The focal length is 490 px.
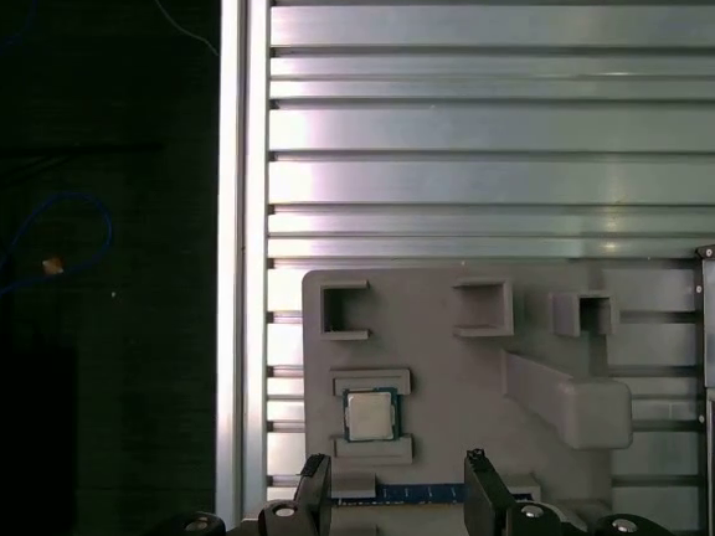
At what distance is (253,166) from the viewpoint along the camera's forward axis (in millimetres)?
369

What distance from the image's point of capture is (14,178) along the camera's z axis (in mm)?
1240

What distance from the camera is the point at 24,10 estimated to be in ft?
4.174

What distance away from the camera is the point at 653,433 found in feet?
1.140

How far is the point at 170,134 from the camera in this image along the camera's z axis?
1243 mm

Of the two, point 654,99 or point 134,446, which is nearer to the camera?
point 654,99

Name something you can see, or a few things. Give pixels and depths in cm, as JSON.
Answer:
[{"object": "cpu", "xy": [370, 413], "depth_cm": 33.6}, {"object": "green-and-black memory stick", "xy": [413, 493], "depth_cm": 33.2}]

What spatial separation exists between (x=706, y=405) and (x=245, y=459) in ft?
1.101

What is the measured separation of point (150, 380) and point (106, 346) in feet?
0.459

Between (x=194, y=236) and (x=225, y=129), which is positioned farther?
(x=194, y=236)

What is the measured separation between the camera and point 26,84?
126.1 centimetres

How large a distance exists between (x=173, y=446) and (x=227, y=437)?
966 millimetres

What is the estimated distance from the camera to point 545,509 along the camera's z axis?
0.337 feet

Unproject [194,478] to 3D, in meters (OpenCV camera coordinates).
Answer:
(-0.399, 0.515, 1.191)

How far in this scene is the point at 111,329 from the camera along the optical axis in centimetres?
122.4

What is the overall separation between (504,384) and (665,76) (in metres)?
0.261

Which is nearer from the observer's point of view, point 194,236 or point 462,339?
point 462,339

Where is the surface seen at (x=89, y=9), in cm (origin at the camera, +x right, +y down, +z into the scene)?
(-67.8, -65.7, 126.6)
